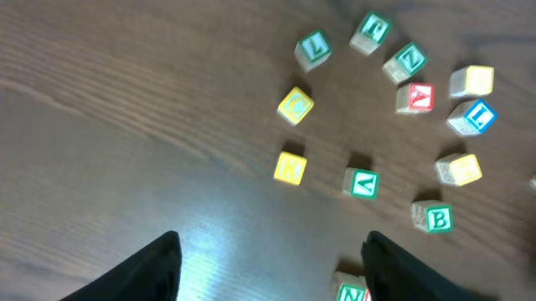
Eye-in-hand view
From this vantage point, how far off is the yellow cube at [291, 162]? Roughly 12.0in.
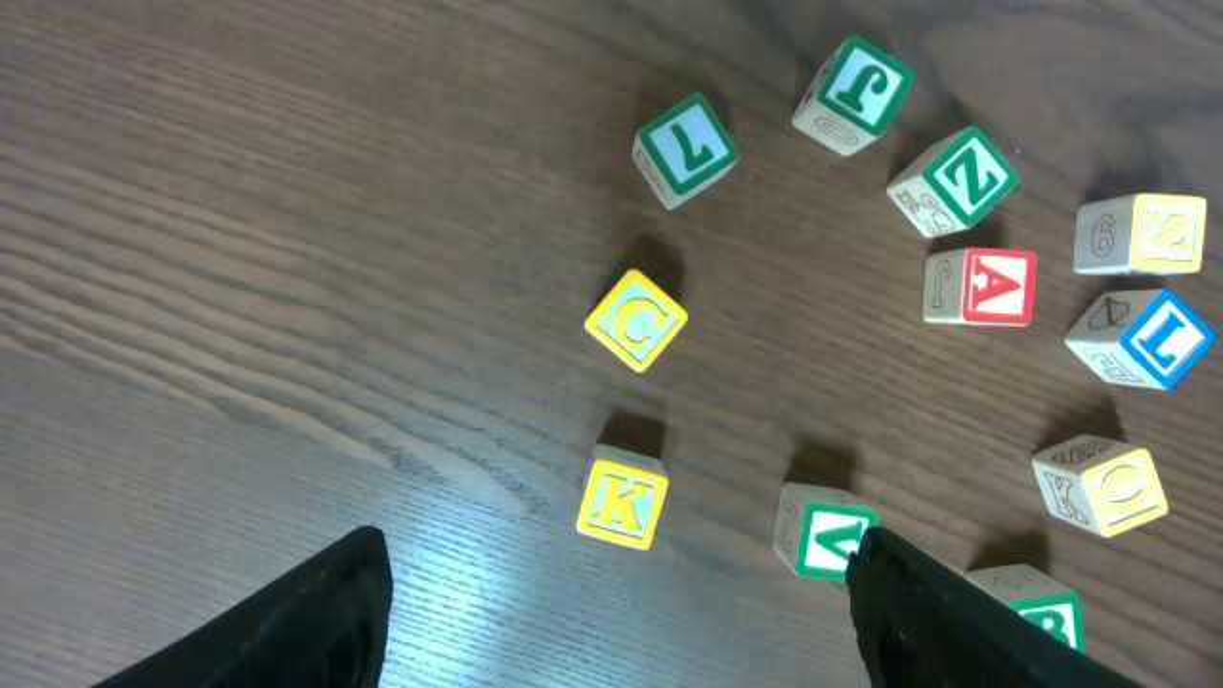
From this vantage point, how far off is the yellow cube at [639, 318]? Roughly 9.4in.
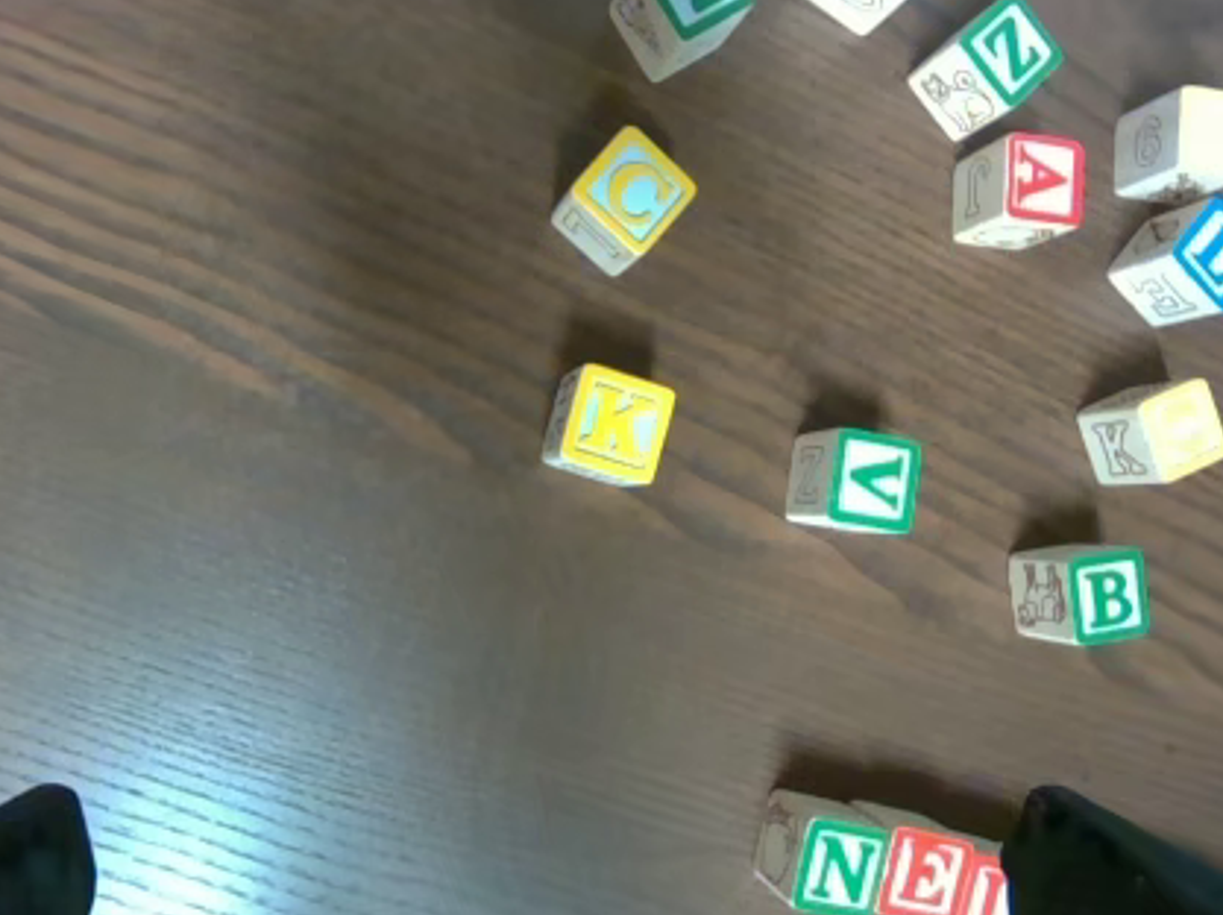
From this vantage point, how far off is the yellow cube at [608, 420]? Roughly 11.3in.
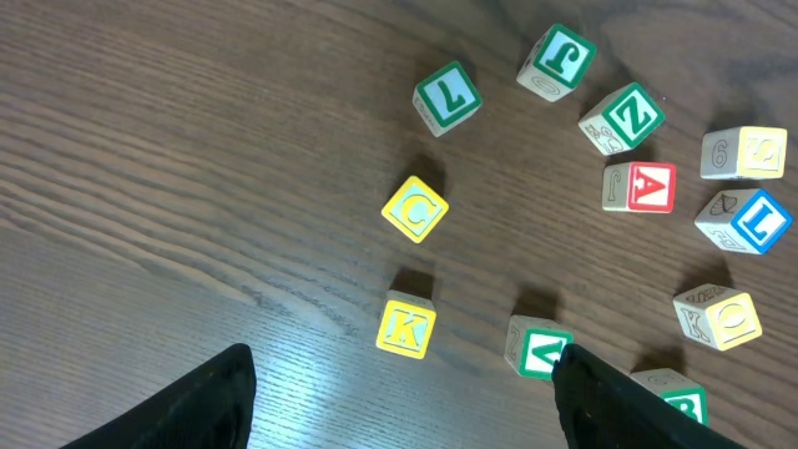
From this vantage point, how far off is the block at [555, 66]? Roughly 9.4in.
